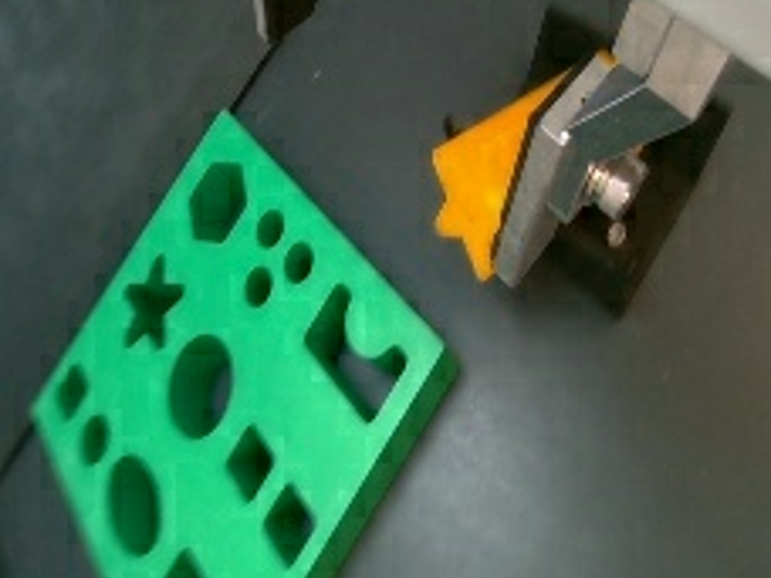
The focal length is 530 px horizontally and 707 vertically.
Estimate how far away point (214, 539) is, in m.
0.32
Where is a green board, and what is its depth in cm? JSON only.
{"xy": [241, 397], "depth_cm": 34.3}
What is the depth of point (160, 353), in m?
0.38
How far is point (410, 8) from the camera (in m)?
0.44
